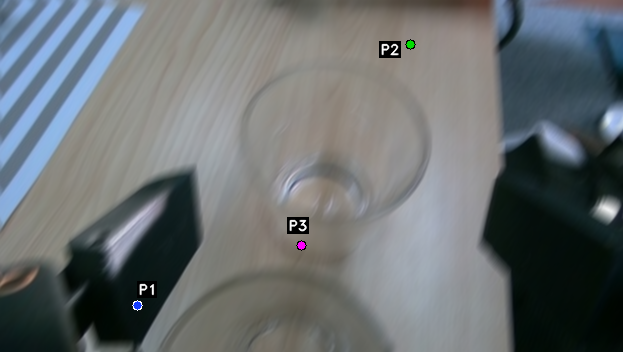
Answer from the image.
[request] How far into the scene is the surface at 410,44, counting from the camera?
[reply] It's roughly 10.3 inches from the lens.
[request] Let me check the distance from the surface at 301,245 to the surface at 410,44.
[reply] Roughly 7.6 inches in a straight line.
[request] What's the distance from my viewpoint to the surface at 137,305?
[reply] About 2.7 inches from the camera.
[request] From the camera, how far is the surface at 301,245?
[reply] Somewhere near 6.7 inches.
